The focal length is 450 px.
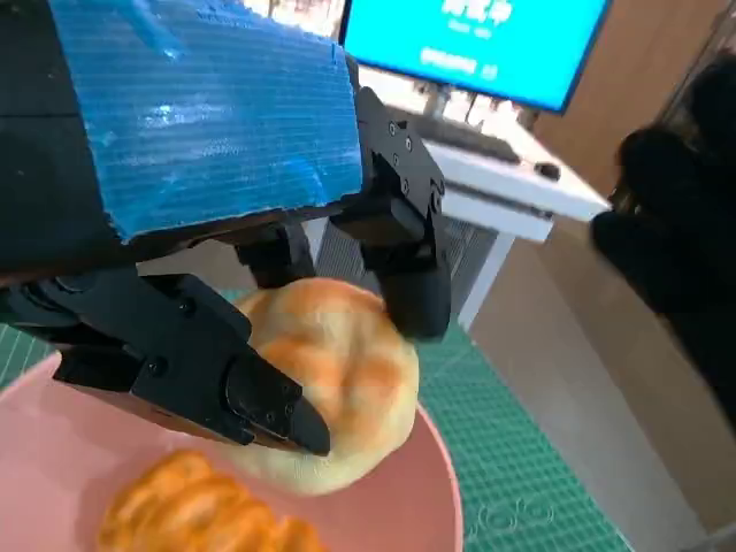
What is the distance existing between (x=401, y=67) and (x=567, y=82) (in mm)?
383

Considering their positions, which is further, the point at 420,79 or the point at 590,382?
the point at 590,382

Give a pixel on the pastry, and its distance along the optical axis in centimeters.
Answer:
(196, 519), 19.3 centimeters

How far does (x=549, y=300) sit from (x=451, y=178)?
136.8cm

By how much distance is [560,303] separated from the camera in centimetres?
212.1

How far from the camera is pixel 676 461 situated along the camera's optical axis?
1.414 metres

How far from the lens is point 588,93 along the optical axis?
293.2 centimetres

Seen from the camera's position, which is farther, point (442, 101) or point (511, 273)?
point (511, 273)

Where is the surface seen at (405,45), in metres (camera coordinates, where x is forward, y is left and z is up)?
(1.003, -0.087, 0.522)

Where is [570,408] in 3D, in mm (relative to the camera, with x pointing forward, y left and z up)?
(1493, -681, -433)

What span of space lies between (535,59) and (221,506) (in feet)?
3.640

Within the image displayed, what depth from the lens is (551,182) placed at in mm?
1019

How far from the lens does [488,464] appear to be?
0.336 m

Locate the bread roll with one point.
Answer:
(334, 385)

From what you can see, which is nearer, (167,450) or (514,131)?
(167,450)

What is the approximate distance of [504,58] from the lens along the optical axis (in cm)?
102.1

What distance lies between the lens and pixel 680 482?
134.1 cm

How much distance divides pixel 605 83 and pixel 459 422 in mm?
3181

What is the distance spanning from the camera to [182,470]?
8.55 inches
